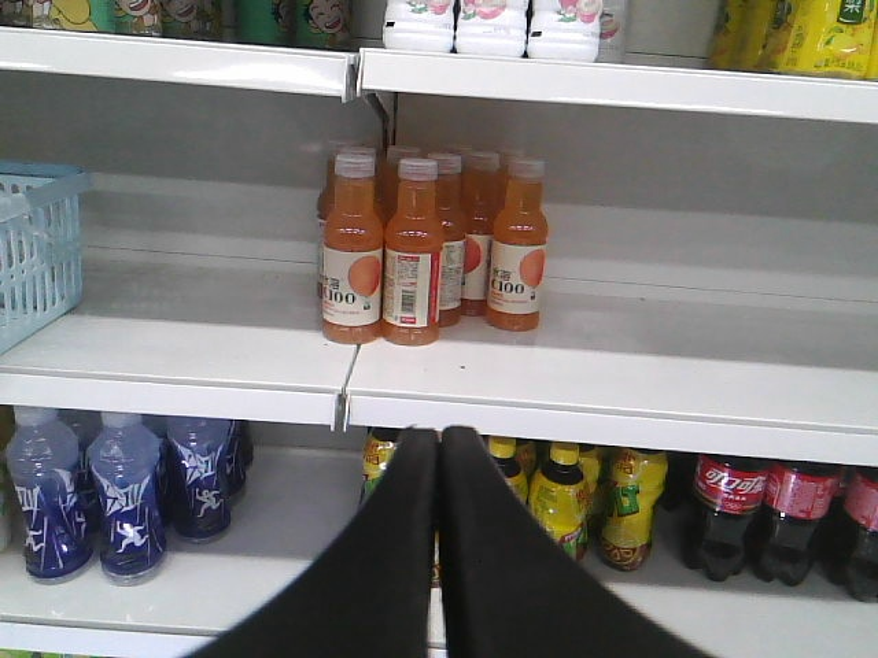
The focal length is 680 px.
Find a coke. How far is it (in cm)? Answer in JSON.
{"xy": [727, 483], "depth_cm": 79.6}
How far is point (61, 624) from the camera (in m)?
0.724
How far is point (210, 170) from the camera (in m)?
0.901
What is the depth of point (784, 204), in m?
0.893
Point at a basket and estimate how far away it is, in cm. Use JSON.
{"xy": [41, 252], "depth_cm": 68.2}
